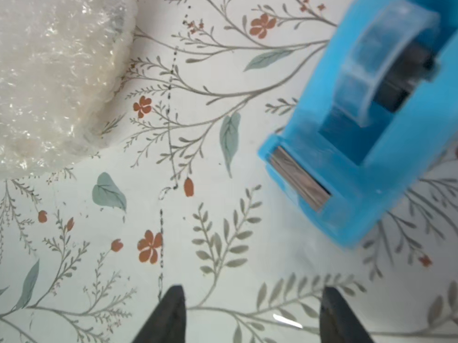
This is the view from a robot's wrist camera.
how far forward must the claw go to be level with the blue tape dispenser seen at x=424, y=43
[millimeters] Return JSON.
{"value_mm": 46}
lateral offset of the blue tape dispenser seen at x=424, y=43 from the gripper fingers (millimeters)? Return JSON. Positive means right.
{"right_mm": 58}
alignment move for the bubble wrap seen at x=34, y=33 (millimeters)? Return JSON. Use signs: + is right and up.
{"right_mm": -134, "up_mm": 52}
